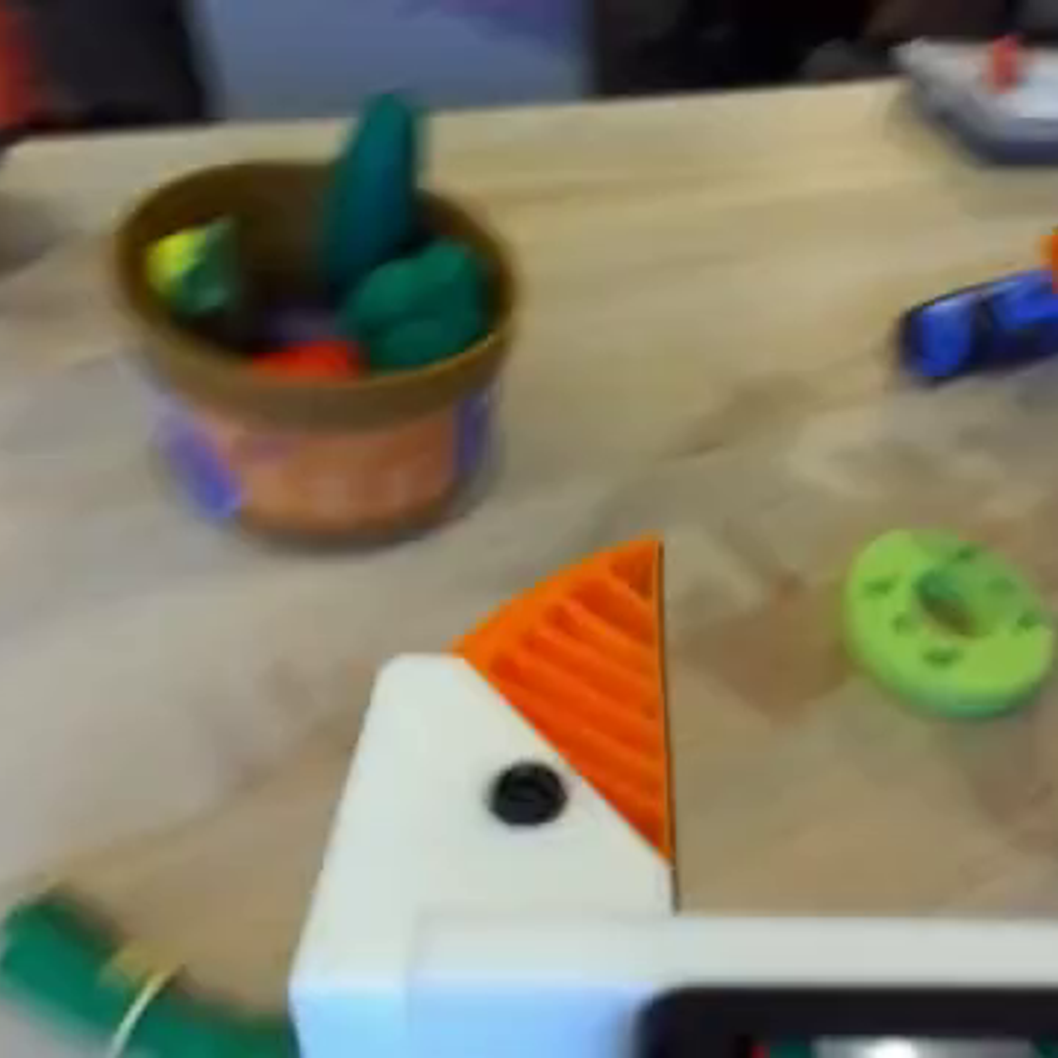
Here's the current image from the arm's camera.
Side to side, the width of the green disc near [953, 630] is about 3.5 in.
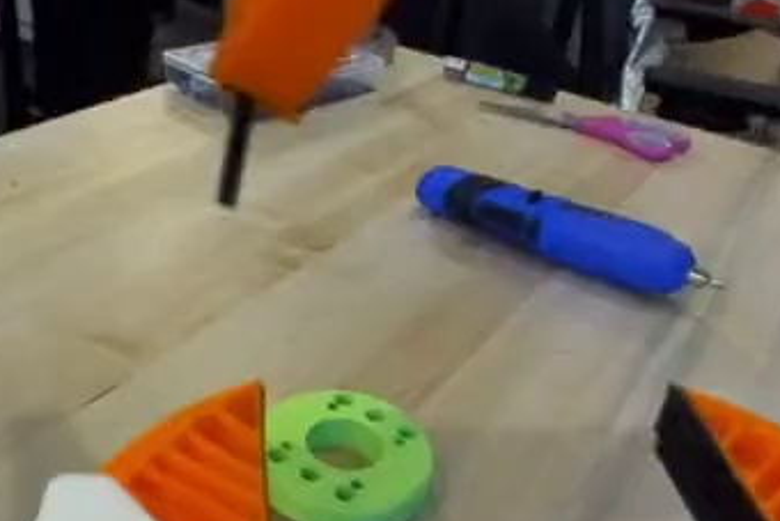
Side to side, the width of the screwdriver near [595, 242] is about 1.7 in.
